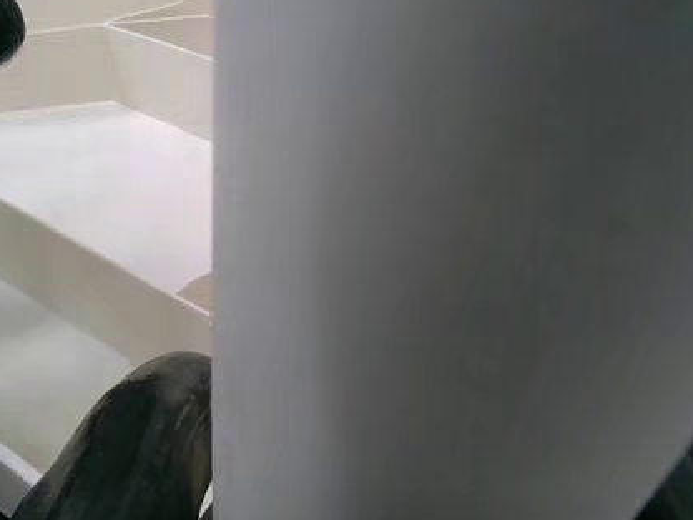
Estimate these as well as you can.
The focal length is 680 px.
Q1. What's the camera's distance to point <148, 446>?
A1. Point <148, 446> has a depth from the camera of 0.064 m.

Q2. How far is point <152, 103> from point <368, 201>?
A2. A straight line from point <152, 103> to point <368, 201> would be 0.258 m long.

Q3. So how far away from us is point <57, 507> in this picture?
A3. The camera's distance to point <57, 507> comes out to 0.057 m.

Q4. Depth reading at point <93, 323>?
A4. Relative to the camera, point <93, 323> sits at a depth of 0.185 m.

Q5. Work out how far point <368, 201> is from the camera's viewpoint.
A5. The image puts point <368, 201> at a depth of 0.046 m.

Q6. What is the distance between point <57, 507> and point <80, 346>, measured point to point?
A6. As the crow flies, point <57, 507> to point <80, 346> is 0.136 m.

